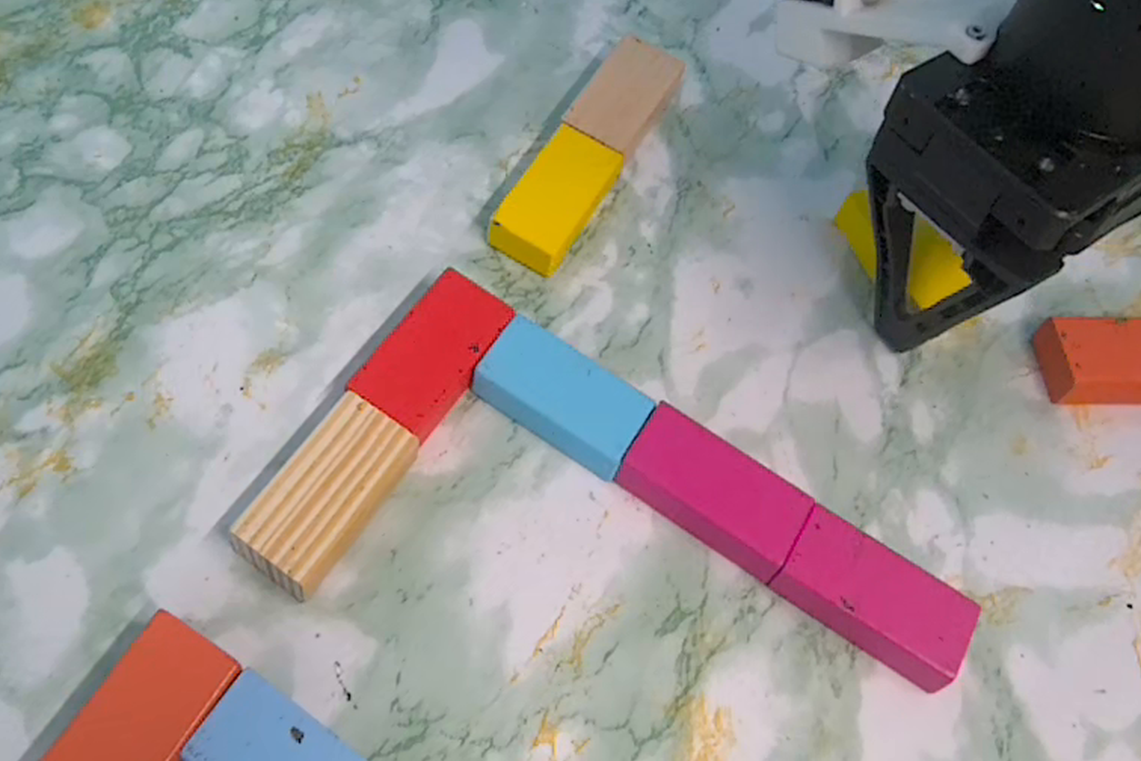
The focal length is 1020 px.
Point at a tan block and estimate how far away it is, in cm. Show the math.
Pixel: (316, 506)
Opposite edges: (264, 571), (388, 416)
Size in the image = √((388 − 264)² + (571 − 416)²) = 198 px
Actual size ≈ 6.2 cm
Depth = focal length × actual size / size in the image = 1020 × 6.2 / 198 = 31.9 cm
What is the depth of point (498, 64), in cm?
43.5
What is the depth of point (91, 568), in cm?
31.4
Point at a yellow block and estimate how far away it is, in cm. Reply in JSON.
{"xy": [547, 212], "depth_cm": 38.2}
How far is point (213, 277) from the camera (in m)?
0.37
